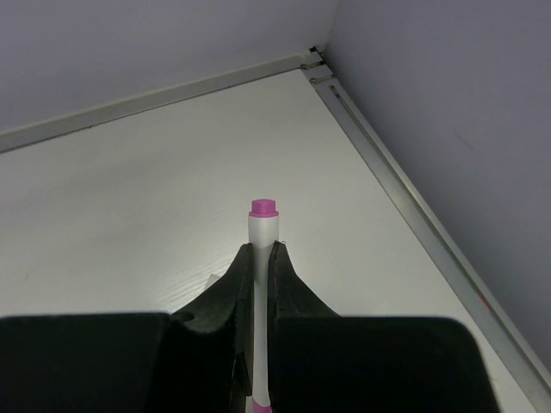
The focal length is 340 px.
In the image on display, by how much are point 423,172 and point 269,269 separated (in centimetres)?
38.1

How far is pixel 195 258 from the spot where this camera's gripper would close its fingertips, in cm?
21.7

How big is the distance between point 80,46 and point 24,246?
0.21 metres

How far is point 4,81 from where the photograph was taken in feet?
1.14

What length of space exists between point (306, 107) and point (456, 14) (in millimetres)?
197

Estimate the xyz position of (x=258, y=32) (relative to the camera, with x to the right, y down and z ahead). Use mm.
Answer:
(-24, -232, 444)

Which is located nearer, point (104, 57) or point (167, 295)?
point (167, 295)

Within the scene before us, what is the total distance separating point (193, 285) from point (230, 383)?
289 mm

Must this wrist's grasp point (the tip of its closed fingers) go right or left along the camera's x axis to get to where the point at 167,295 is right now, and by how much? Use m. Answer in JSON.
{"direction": "left", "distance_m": 0.101}

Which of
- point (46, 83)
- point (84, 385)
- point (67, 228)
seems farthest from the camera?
point (46, 83)

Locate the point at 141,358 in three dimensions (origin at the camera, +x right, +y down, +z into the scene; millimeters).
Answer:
(-12, 14, 31)

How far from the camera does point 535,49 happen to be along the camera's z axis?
27.1 cm

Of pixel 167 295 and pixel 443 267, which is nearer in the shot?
pixel 167 295

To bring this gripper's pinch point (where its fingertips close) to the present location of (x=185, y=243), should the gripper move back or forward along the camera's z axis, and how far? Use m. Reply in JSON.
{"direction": "forward", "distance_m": 0.205}

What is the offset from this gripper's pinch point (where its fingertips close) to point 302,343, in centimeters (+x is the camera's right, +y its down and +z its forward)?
(0.8, -0.7, -11.7)

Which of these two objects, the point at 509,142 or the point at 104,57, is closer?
the point at 509,142

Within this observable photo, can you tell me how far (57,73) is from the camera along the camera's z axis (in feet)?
1.20

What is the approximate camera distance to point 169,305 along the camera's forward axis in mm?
326

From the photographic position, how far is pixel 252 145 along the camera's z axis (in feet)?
1.38

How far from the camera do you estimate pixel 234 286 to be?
0.314ft

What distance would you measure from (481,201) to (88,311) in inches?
16.53

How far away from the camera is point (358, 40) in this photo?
0.46 m

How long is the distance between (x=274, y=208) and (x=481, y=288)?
1.151 feet

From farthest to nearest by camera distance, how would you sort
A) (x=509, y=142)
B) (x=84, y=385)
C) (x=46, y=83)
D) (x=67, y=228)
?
(x=46, y=83) > (x=67, y=228) > (x=509, y=142) > (x=84, y=385)

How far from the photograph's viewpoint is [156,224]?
1.178 feet

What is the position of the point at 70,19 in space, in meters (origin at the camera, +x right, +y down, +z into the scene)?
(-0.201, -0.184, 0.327)

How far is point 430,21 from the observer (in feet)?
1.14
